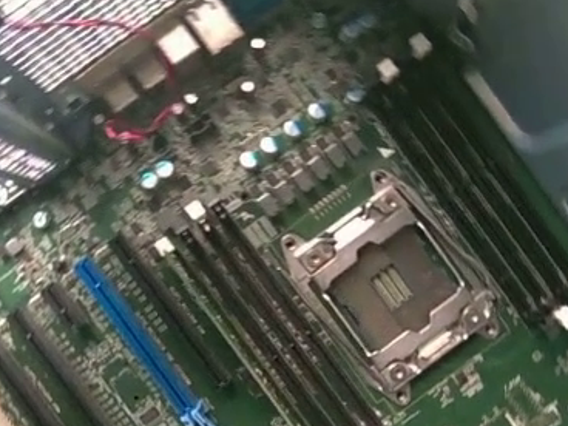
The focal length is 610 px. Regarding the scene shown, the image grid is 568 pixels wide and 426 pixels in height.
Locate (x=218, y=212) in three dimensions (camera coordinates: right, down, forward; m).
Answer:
(-0.032, 0.000, 0.298)

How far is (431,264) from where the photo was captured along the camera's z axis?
1.004ft

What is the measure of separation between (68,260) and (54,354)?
0.047 metres

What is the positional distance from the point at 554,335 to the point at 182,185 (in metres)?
0.195

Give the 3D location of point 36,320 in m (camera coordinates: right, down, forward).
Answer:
(-0.122, 0.053, 0.294)

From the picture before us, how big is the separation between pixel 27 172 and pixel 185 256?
0.273 ft

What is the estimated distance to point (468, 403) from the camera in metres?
0.304

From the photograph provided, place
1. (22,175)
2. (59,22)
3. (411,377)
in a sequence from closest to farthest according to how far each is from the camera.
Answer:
1. (59,22)
2. (22,175)
3. (411,377)

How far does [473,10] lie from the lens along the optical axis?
27.3 cm

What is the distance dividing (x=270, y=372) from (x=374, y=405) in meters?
0.055

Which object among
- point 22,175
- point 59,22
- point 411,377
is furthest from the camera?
point 411,377

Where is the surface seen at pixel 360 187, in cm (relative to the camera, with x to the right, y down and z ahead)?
(3.8, -1.2, 30.9)

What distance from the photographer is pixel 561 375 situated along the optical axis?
307mm

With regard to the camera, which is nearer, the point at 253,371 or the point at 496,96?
the point at 253,371

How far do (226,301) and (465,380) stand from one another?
0.417 feet

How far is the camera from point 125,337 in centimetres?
29.0

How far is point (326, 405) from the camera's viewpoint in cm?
29.7

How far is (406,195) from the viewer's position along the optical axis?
12.05 inches

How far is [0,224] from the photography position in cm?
30.1

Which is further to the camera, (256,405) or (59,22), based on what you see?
(256,405)

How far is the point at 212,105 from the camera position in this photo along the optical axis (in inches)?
12.18
